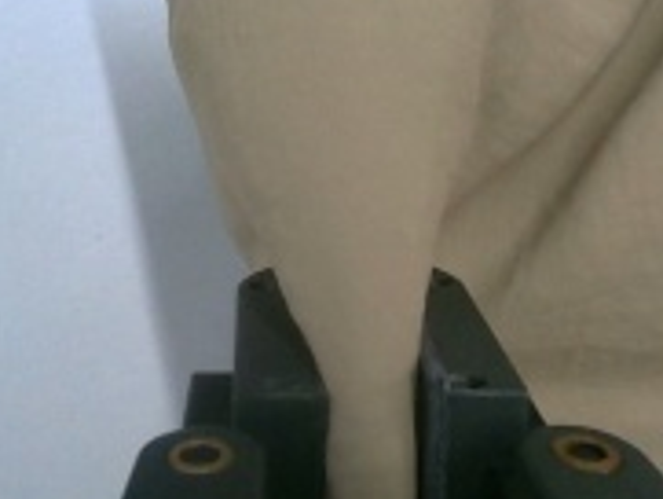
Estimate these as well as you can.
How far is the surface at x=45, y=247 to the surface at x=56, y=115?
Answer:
1.3 in
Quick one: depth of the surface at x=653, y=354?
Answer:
4.8 in
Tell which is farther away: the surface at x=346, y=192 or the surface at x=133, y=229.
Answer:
The surface at x=133, y=229
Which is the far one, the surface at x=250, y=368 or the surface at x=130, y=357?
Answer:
The surface at x=130, y=357
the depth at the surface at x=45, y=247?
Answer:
6.3 in
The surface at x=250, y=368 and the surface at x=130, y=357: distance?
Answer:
3.0 in
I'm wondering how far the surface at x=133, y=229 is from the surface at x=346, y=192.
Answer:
3.4 in
